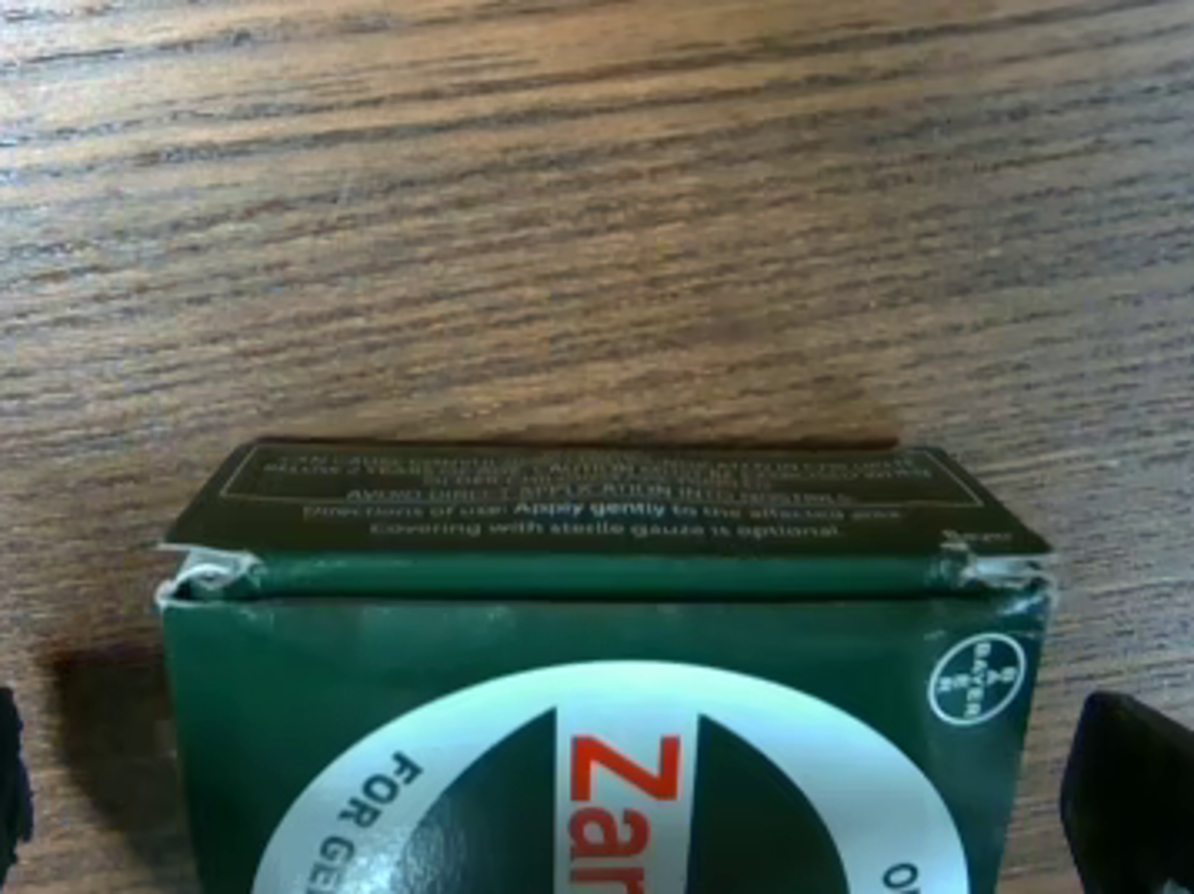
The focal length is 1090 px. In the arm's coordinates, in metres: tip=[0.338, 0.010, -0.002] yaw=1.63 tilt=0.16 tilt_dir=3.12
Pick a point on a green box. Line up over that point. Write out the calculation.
Green box: at (605, 688)
Where the gripper would land: (542, 745)
Gap right in the image ~ 0.004 m
Gap up in the image ~ 0.017 m
Image right, in the arm's axes = (cos(yaw), sin(yaw)) = (cos(1.63), sin(1.63)) = (-0.059, 0.998)
Image up, in the arm's axes = (-sin(yaw), cos(yaw)) = (-0.998, -0.059)
Move = gap right * image right + gap up * image up = 0.004 * (-0.059, 0.998) + 0.017 * (-0.998, -0.059) = (-0.017, 0.003) m
Target = tip + move = (0.338, 0.010) + (-0.017, 0.003) = (0.321, 0.013) m
Distance to move = sqrt((-0.017)**2 + 0.003**2) = 0.017 m
Lined up already (within 0.02 m)? 0.017 < 0.02, so yes
